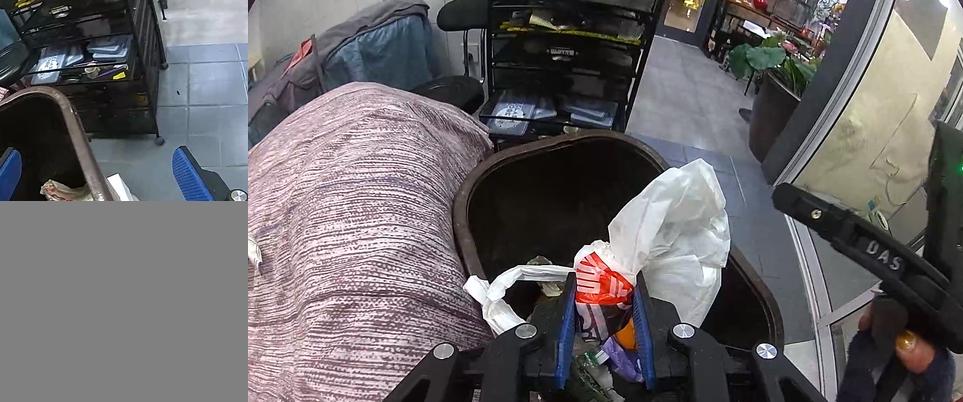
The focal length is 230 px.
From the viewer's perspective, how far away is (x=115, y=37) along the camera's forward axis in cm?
62.9

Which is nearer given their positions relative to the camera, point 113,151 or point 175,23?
point 113,151

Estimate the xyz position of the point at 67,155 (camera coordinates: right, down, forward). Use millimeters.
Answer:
(-96, 96, 378)

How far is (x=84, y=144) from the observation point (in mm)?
215

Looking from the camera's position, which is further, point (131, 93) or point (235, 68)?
point (235, 68)

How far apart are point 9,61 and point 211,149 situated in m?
0.88

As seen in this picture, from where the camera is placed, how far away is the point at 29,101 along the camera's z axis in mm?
285

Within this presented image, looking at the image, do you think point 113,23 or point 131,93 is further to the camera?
point 131,93

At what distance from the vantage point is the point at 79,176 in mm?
432

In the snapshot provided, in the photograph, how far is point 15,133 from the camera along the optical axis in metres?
0.31

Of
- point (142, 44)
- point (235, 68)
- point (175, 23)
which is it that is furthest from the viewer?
point (175, 23)

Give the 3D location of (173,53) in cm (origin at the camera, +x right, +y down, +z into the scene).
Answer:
(30.2, -27.8, 133.1)

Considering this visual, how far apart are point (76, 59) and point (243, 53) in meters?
1.01

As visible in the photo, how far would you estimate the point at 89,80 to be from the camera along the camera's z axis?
23.31 inches

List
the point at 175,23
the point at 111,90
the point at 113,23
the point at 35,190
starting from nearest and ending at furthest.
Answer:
the point at 35,190 < the point at 113,23 < the point at 111,90 < the point at 175,23

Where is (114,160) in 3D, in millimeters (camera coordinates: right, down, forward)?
(-37, 252, 938)

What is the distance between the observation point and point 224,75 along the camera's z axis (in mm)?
1110

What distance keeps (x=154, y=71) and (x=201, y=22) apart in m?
0.94

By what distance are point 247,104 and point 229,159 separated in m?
0.30

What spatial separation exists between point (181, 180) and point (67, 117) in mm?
164

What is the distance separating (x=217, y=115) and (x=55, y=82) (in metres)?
0.71

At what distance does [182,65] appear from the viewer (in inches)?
48.66

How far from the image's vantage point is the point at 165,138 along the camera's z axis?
952 millimetres
